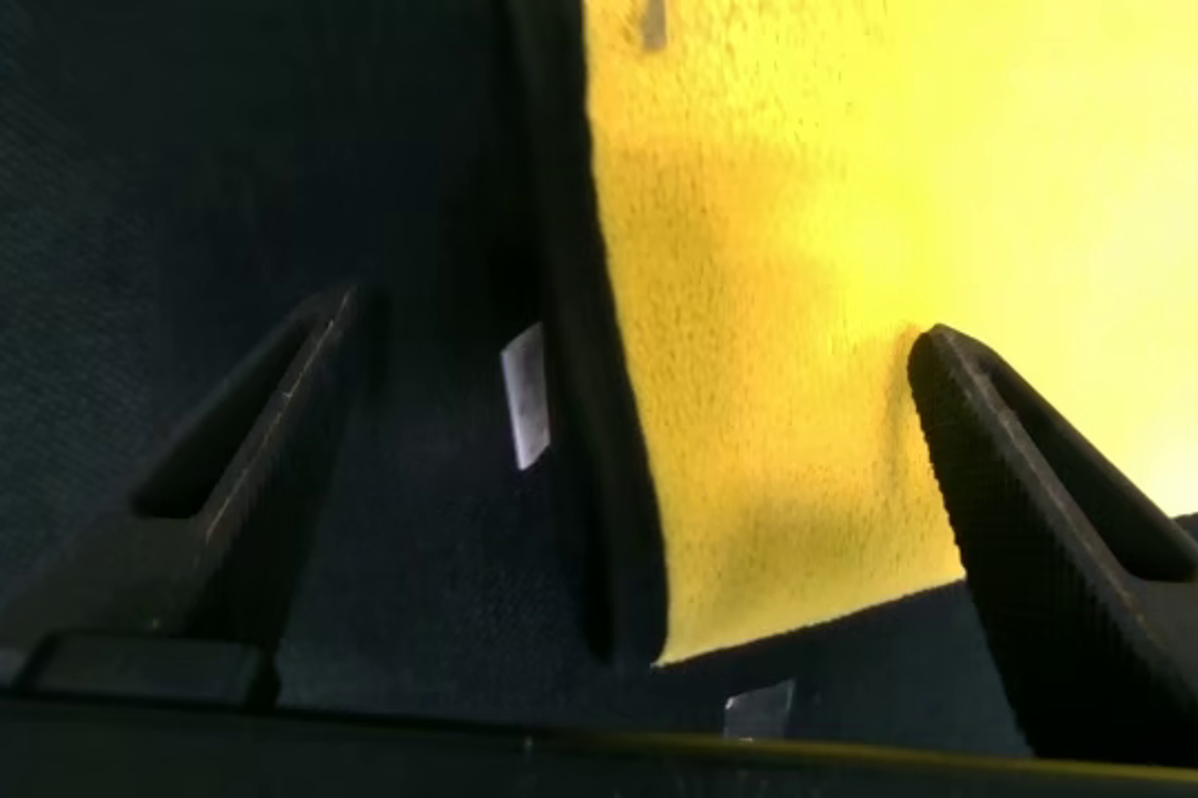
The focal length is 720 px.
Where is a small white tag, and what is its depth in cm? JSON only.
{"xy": [522, 355], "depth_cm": 13.8}
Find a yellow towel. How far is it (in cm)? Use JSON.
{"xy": [990, 167], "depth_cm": 13.5}
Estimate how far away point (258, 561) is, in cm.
8.2
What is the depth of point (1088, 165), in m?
0.141
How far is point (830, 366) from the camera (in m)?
0.128
